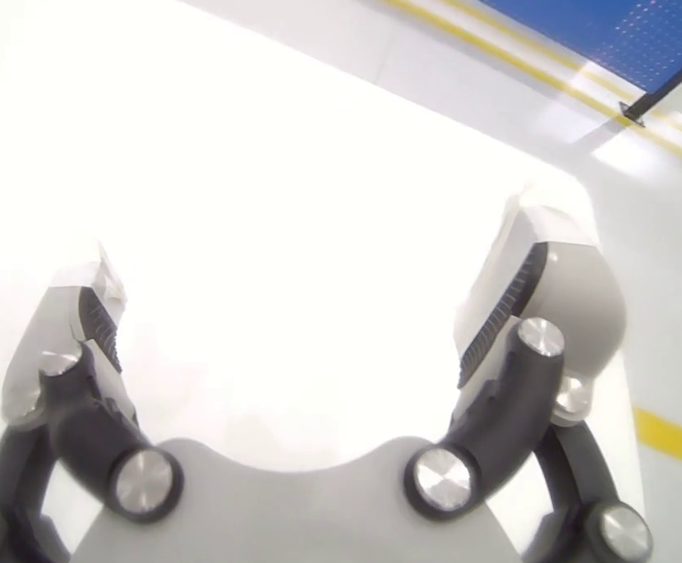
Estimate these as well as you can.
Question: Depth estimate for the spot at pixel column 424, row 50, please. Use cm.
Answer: Approx. 168.8 cm

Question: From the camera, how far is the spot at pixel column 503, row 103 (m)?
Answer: Approx. 1.716 m

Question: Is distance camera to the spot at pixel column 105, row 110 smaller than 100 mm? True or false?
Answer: False

